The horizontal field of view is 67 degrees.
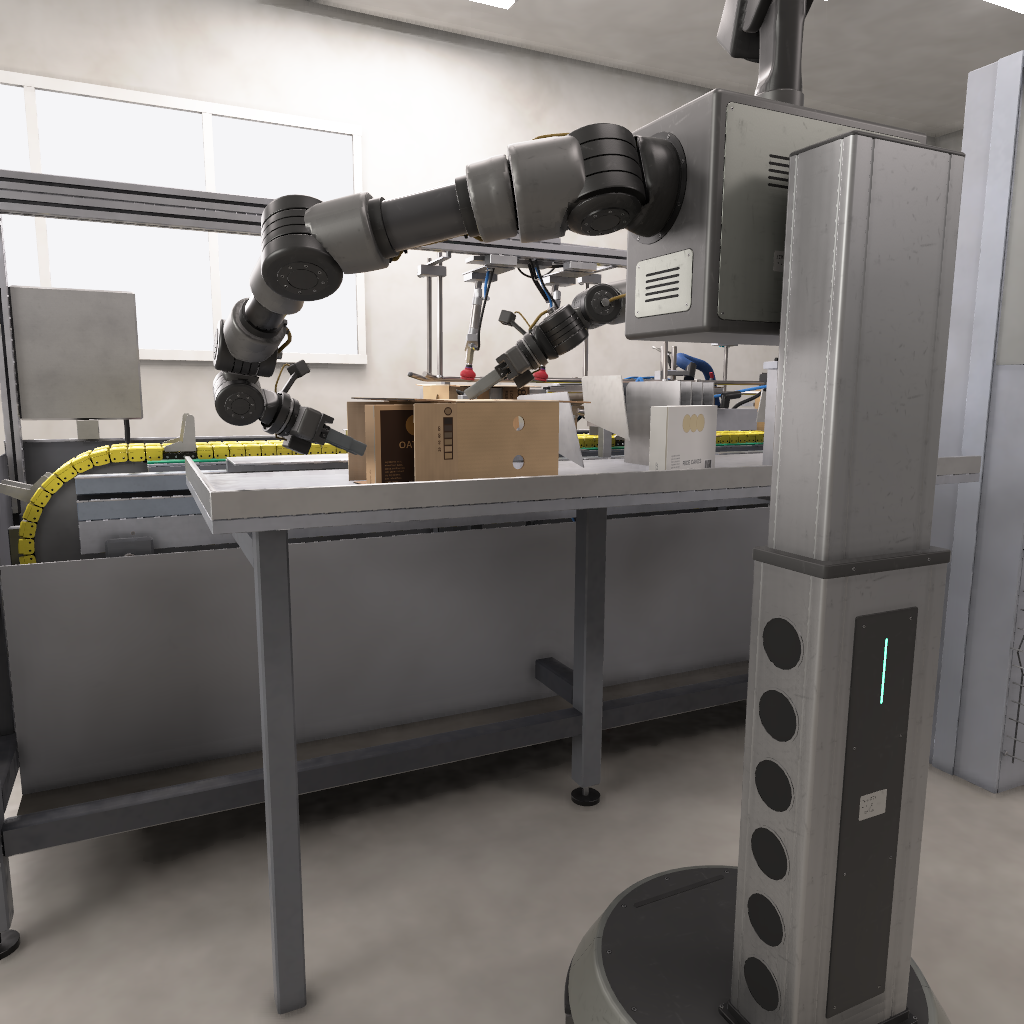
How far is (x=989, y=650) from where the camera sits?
212.6 centimetres

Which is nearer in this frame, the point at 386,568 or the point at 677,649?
the point at 386,568

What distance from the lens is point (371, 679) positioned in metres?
2.050

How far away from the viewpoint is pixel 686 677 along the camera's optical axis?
2468mm

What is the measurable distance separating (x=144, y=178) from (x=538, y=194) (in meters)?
4.357

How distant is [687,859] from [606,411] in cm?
109.2

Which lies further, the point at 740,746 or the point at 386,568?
the point at 740,746

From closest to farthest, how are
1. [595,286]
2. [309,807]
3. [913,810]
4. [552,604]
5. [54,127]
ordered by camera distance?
1. [913,810]
2. [595,286]
3. [309,807]
4. [552,604]
5. [54,127]

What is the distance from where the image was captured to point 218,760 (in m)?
1.897

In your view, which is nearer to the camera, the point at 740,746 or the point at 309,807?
the point at 309,807

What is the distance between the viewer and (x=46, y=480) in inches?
73.34

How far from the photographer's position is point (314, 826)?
196.4 cm

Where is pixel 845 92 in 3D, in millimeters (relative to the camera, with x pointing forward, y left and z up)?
(5987, -2582, 3248)

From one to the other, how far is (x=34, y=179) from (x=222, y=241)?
3.184 metres

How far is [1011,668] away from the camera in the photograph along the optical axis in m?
2.087

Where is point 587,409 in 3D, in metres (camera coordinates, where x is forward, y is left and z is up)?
(1.999, -0.195, 0.265)

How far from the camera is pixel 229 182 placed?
15.005 ft

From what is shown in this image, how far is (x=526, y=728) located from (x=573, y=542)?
1.863 ft

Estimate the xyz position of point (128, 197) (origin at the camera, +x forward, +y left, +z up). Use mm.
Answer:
(1712, 849, 696)

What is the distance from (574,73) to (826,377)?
5428 mm

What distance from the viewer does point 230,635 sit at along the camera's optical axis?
1.877 metres

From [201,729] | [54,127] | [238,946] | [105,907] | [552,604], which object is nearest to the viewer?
[238,946]

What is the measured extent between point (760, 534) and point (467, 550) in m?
1.052
